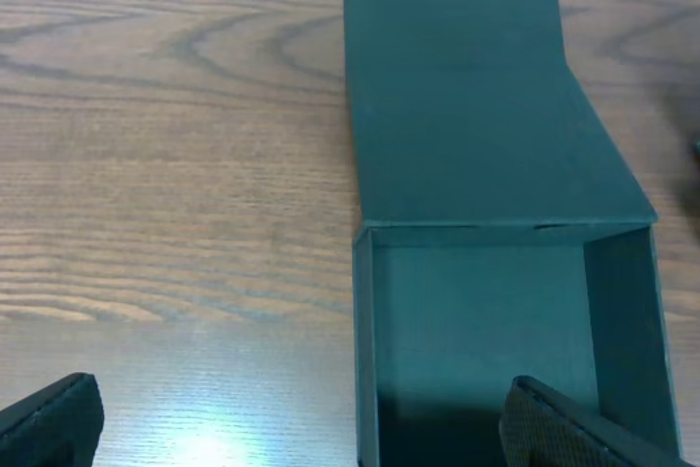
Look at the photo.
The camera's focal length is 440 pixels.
Is the dark teal matte box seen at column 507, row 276 further left than the gripper is? True or false? False.
If the hand keeps moving straight where it points, how far until the fingertips are level with the dark teal matte box? [inches] Roughly is fine. The dark teal matte box is 10 inches ahead.
